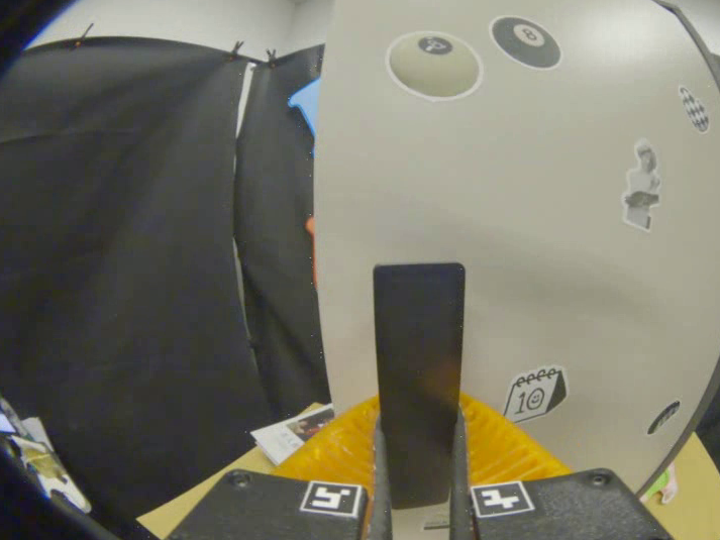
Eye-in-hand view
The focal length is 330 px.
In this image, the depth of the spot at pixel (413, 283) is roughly 10.4 cm.
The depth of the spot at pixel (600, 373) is 14.0 cm.
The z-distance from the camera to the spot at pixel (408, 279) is 10.4 cm.
